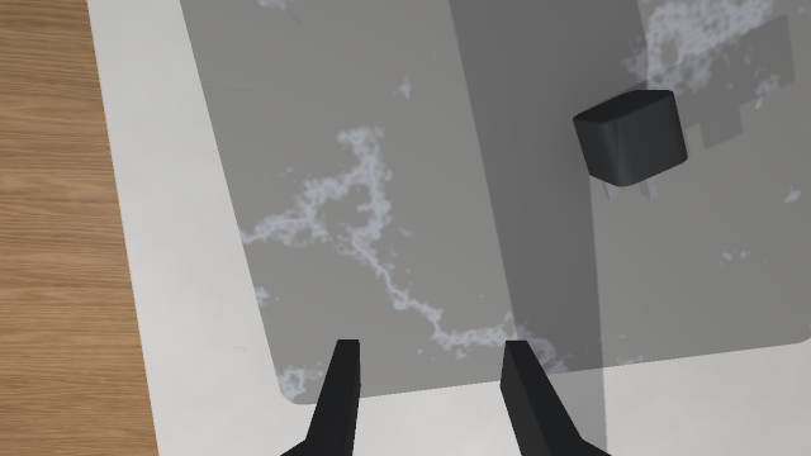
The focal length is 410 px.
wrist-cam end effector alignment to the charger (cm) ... 10.1 to the right, 4.7 up
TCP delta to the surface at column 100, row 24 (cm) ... 15.8 to the left, 9.9 up, 13.5 forward
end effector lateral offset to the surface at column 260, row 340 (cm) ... 10.0 to the left
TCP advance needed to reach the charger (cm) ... 10.0
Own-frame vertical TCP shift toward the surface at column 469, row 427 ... down
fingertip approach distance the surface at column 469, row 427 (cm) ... 12.9
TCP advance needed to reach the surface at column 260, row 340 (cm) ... 12.8
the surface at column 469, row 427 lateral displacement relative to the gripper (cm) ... 4.1 to the right
